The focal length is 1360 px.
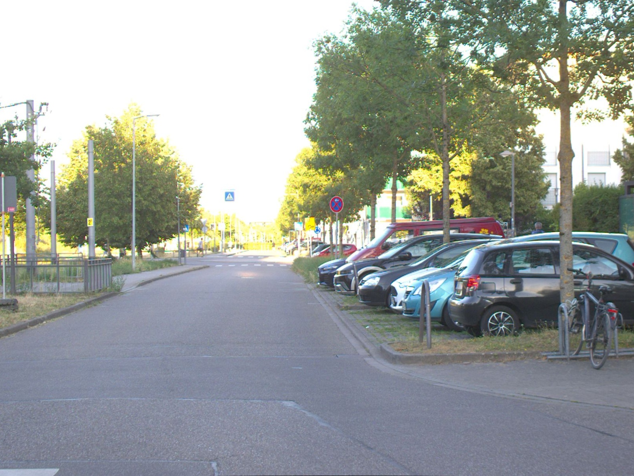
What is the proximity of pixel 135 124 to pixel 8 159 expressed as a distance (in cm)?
4752

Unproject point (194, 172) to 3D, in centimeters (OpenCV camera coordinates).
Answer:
(-702, -374, 7784)

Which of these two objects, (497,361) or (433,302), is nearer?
(497,361)

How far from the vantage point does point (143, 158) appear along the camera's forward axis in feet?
252

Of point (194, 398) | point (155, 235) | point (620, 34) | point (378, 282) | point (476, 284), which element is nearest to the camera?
point (194, 398)

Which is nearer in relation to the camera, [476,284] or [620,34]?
[620,34]

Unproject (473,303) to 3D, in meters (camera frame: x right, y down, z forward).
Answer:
(2.37, 0.98, 20.54)

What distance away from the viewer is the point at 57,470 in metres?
9.17

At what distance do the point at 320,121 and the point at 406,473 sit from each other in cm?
4209

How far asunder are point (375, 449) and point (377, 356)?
876 centimetres

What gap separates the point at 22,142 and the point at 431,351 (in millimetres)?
16411

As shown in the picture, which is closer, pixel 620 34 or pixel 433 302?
pixel 620 34

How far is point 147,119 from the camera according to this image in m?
77.8

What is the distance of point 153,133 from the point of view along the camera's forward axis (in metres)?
77.4

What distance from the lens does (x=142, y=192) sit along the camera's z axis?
7605 centimetres

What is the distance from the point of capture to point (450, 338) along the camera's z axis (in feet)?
71.3

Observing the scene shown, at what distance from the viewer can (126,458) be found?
32.0ft

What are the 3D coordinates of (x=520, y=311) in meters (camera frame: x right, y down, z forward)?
(3.04, 1.09, 20.25)

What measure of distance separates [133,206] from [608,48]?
6103cm

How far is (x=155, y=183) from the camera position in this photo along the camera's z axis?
7736cm

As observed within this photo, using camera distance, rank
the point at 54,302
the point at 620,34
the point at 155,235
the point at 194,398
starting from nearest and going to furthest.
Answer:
the point at 194,398
the point at 620,34
the point at 54,302
the point at 155,235

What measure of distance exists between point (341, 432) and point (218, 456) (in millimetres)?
1695

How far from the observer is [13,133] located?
1222 inches
